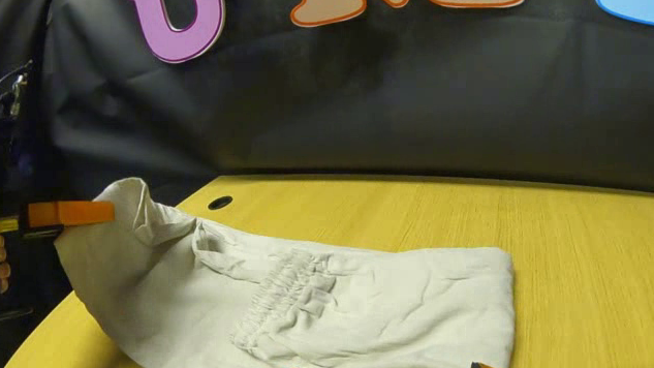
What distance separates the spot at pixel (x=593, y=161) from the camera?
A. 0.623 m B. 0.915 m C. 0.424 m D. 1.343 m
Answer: C
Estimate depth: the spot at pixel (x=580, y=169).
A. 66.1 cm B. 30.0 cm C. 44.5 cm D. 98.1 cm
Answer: C
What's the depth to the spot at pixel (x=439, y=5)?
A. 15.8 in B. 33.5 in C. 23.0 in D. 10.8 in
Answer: A
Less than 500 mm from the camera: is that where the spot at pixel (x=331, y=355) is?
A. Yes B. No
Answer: A
